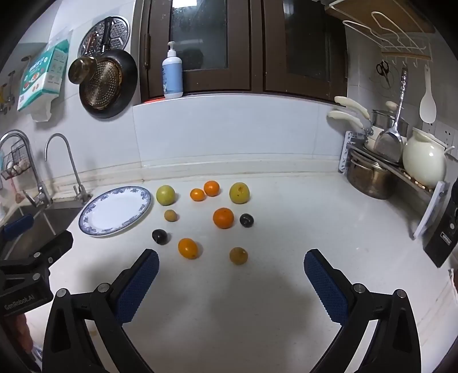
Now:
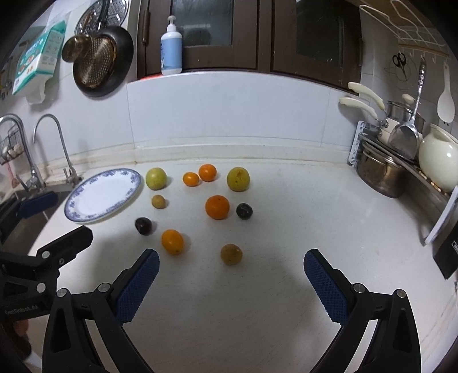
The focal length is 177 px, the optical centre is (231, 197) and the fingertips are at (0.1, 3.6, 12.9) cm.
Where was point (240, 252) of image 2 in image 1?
[246, 254]
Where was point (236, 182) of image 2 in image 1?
[238, 195]
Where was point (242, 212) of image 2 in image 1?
[244, 221]
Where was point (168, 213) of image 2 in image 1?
[180, 225]
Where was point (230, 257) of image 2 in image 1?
[238, 258]
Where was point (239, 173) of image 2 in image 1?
[240, 187]
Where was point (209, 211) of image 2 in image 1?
[217, 221]
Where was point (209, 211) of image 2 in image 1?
[217, 222]
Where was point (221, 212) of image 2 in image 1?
[227, 222]
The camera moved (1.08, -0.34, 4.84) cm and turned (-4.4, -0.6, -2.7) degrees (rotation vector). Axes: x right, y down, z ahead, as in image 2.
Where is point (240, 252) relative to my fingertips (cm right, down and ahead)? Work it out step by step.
Same point in image 1: (246, 254)
Lens distortion: small
Without the rotation = (246, 254) rotated by (4.4, 0.6, 2.7) degrees = (245, 240)
Shift in y = 240 - 252 = -12 px
Pixels from centre = 240 - 197 = 43 px
Depth = (focal length * move down - pixels from centre * move ahead) / shift = (177 * (-0.34) - 43 * 4.84) / (-12) = (-60.18 - 208.12) / (-12) = -268.3 / (-12) = 22.4 cm
Right of the camera: about 1.2 cm
Down from the camera: about 7.3 cm
Offset = (right, down, depth) - fingertips = (1.2, 7.3, 22.4) - (0.1, 3.6, 12.9) = (1.1, 3.7, 9.5) cm
Between the fingers? no
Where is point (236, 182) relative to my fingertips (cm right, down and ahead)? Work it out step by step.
Same point in image 1: (238, 195)
Lens distortion: small
Without the rotation = (238, 195) rotated by (4.4, 0.6, 2.7) degrees = (240, 182)
Shift in x = 240 - 236 = 4 px, too small to triangulate
Depth: about 34.4 cm
Right of the camera = (x - centre x) * depth / focal length = (236 - 231) * 34.4 / 177 = 1.0 cm
Down from the camera = (y - centre y) * depth / focal length = (182 - 197) * 34.4 / 177 = -2.9 cm
Offset = (right, down, depth) - fingertips = (1.0, -2.9, 34.4) - (0.1, 3.6, 12.9) = (0.9, -6.5, 21.5) cm
Between the fingers? no
